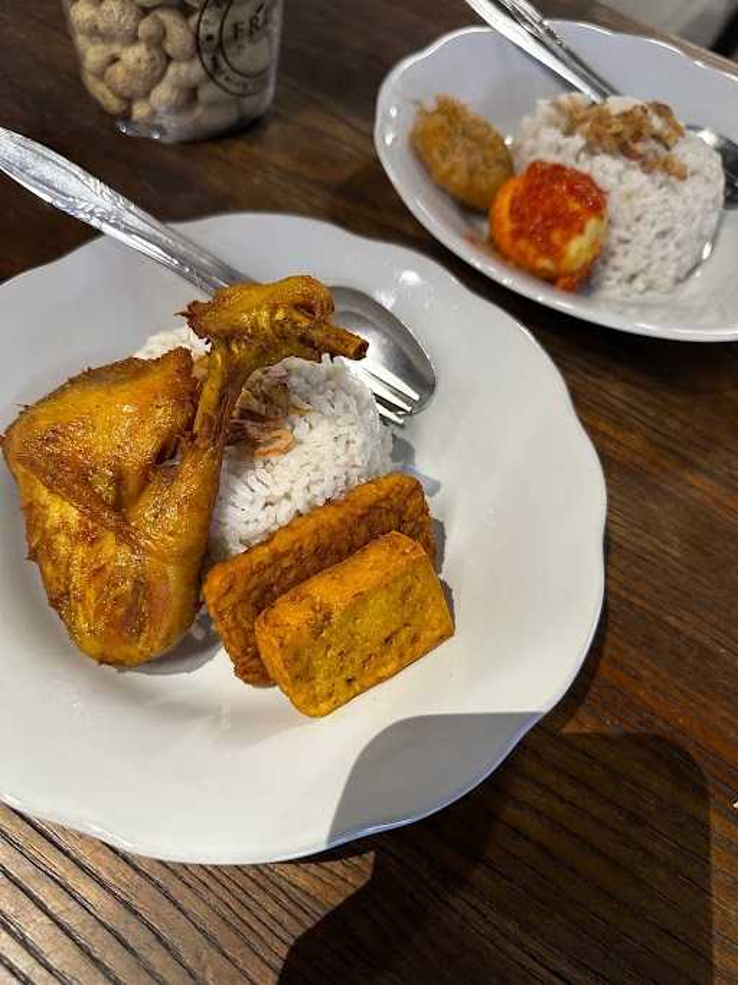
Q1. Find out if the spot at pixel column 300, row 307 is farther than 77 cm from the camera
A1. No.

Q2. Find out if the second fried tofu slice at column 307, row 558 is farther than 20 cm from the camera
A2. Yes.

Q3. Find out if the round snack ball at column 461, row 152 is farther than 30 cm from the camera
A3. Yes.

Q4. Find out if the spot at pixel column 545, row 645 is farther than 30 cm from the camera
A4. Yes.

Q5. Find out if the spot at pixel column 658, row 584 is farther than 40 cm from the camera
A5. Yes.

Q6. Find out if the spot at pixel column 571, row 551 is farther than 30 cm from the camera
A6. Yes.

